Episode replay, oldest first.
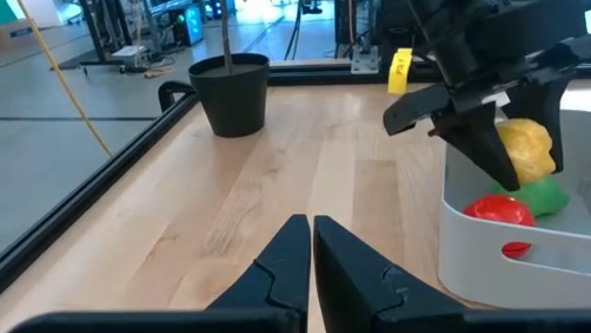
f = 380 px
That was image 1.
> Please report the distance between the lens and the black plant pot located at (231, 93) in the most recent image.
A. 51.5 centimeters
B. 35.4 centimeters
A.
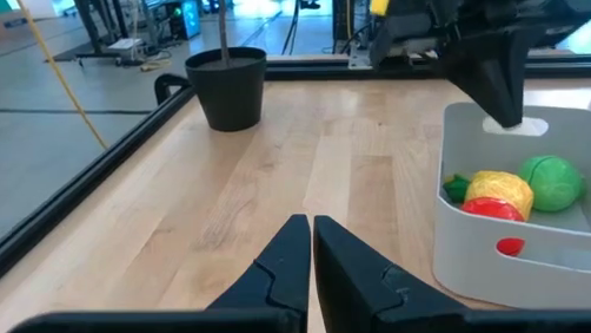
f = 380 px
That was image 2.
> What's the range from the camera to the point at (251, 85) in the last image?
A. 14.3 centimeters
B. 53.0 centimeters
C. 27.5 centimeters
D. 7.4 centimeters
B.
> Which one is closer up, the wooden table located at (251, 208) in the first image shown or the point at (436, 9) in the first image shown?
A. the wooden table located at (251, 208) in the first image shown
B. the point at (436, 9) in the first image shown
B.
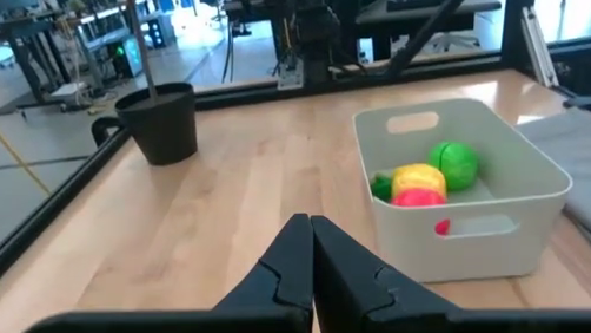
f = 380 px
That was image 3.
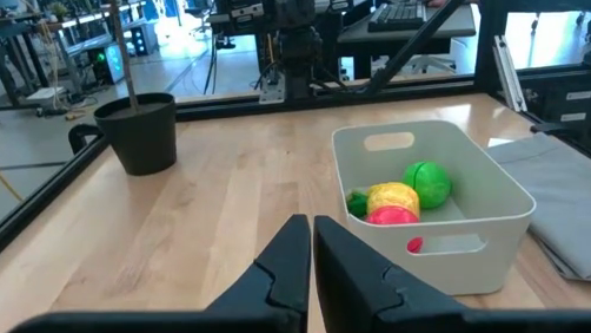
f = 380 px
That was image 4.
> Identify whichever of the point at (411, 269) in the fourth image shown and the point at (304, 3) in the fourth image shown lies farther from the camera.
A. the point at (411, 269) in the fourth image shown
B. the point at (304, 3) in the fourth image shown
B.
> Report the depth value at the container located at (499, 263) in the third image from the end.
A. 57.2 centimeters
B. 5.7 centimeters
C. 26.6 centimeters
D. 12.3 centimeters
C.
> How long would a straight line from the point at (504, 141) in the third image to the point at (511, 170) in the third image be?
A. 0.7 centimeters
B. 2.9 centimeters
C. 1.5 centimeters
B.
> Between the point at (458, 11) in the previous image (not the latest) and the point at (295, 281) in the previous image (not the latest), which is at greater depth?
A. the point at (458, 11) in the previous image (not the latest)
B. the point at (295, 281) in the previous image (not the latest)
A.
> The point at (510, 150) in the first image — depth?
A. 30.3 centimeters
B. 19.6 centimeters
A.
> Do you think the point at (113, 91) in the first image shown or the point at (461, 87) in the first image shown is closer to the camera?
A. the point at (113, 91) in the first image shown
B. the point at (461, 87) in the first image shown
B.
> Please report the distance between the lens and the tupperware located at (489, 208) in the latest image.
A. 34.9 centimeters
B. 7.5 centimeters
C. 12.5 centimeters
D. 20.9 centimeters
A.
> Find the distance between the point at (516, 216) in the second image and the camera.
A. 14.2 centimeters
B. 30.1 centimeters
B.
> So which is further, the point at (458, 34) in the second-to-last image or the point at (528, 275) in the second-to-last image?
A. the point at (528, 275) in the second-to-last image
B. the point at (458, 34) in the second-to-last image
B.
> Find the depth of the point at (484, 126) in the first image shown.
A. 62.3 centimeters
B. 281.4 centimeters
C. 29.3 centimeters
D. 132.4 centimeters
C.
